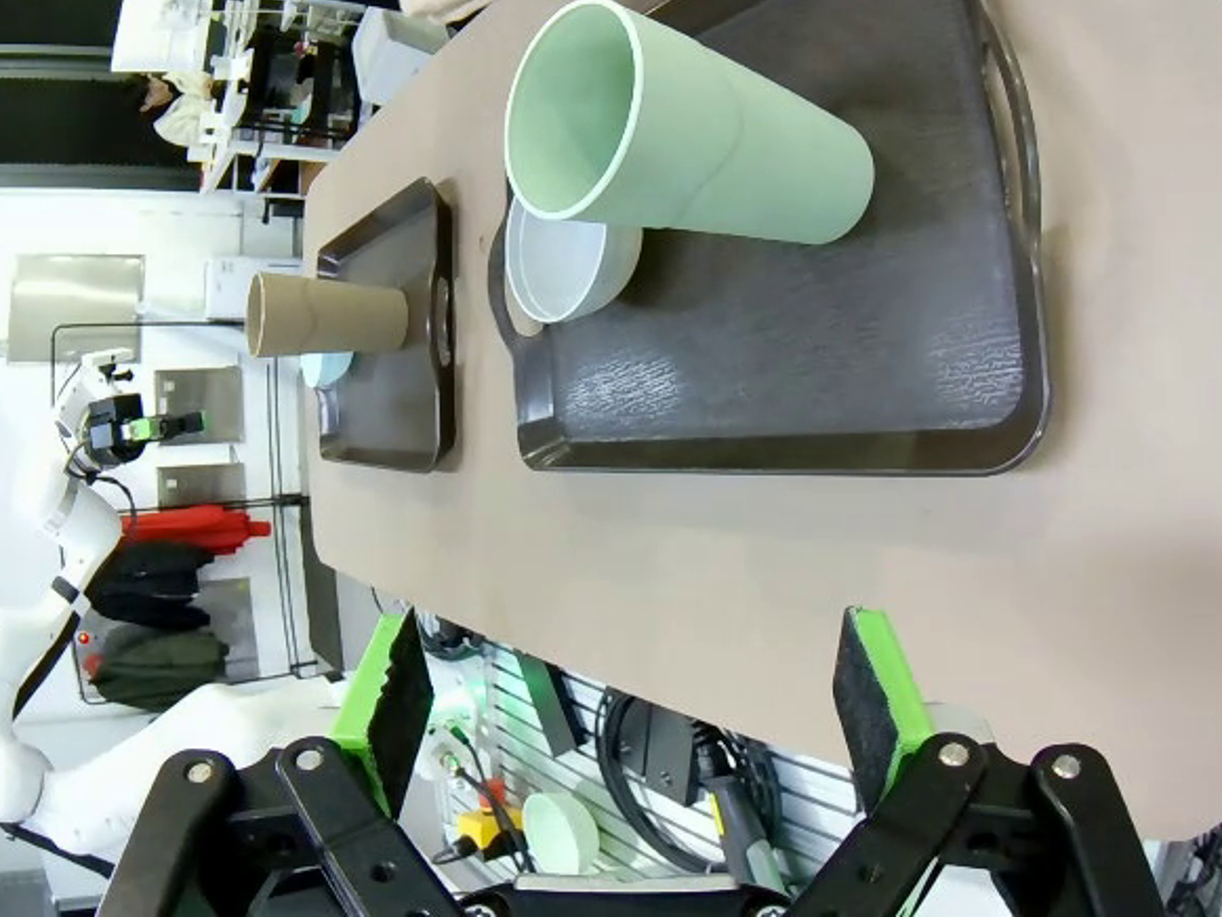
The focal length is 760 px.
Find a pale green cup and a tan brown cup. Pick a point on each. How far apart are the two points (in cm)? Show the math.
Pale green cup: at (695, 118), depth ~ 25.3 cm
Tan brown cup: at (327, 318), depth ~ 71.0 cm
Difference in the image plane ~ 31.0 cm
Depth difference = 71.0 - 25.3 = 45.7 cm
Distance = sqrt(difference in the image plane**2 + depth difference**2) = sqrt(31.0**2 + 45.7**2) = 55.2 cm
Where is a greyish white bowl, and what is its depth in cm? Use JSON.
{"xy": [564, 272], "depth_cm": 50.8}
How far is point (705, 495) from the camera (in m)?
0.454
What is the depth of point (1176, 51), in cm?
22.1
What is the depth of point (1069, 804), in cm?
7.9
